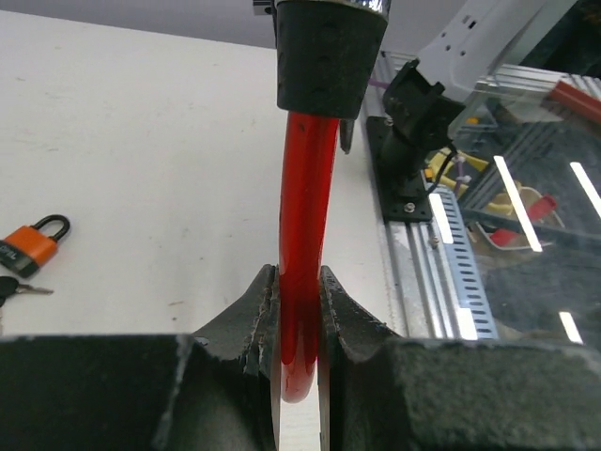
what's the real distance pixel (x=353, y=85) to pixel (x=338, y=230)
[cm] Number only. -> 38.6
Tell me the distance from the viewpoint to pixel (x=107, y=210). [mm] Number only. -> 421
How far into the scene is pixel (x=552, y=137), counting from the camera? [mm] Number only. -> 659
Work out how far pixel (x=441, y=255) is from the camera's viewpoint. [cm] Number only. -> 47.1
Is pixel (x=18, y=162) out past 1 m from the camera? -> No.
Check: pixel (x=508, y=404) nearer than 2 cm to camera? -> No.
